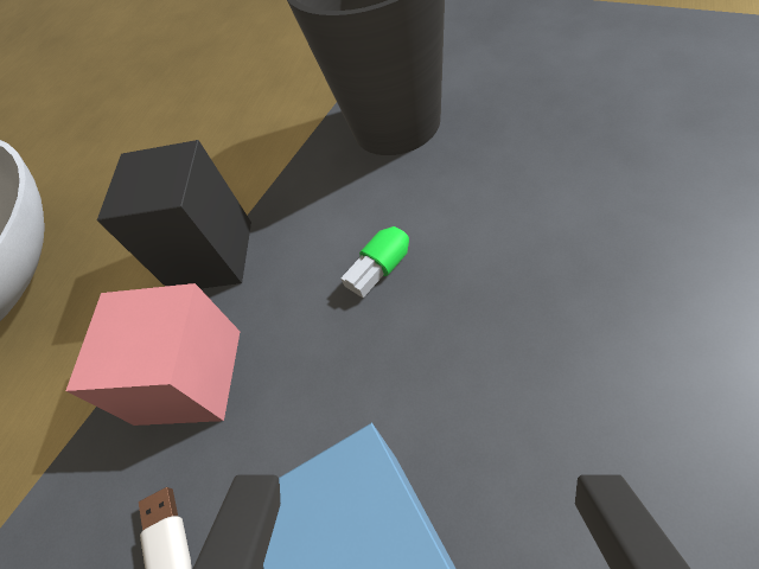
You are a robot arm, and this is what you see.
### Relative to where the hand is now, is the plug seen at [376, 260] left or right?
Left, that's it.

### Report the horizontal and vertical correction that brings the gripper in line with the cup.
1.1 cm to the left and 11.0 cm up.

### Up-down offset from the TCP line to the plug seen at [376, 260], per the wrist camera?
Estimate: 2.8 cm up.

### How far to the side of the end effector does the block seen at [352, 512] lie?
1.8 cm to the left, roughly.

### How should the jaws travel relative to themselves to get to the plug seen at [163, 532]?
Should be 8.9 cm to the left, 5.9 cm down and 5.5 cm forward.

